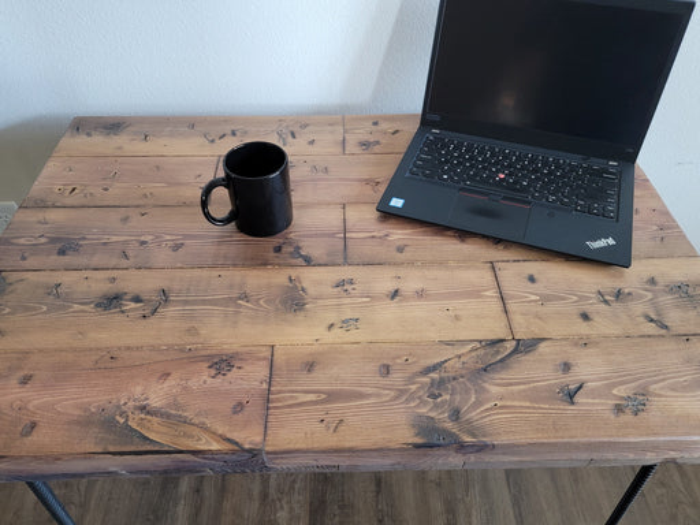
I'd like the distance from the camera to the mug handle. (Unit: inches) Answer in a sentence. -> The distance between the camera and the mug handle comes out to 32.1 inches.
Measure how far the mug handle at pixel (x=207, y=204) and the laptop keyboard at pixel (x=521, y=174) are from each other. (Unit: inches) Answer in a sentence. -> Measured in 3D, the distance from the mug handle at pixel (x=207, y=204) to the laptop keyboard at pixel (x=521, y=174) is 16.8 inches.
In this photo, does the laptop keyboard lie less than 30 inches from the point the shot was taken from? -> no
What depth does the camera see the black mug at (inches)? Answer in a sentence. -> The camera sees the black mug at a depth of 31.5 inches.
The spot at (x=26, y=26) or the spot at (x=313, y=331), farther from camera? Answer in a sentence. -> Measured from the camera, the farther of the spot at (x=26, y=26) and the spot at (x=313, y=331) is the spot at (x=26, y=26).
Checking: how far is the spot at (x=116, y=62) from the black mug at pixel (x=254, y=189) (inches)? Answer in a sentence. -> The distance separating the spot at (x=116, y=62) and the black mug at pixel (x=254, y=189) is roughly 16.2 inches.
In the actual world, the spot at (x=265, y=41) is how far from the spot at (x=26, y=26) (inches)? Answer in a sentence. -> A straight line from the spot at (x=265, y=41) to the spot at (x=26, y=26) would be 14.1 inches long.
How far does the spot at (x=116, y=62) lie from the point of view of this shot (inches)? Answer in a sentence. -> By my estimate, the spot at (x=116, y=62) is 40.7 inches from the camera.
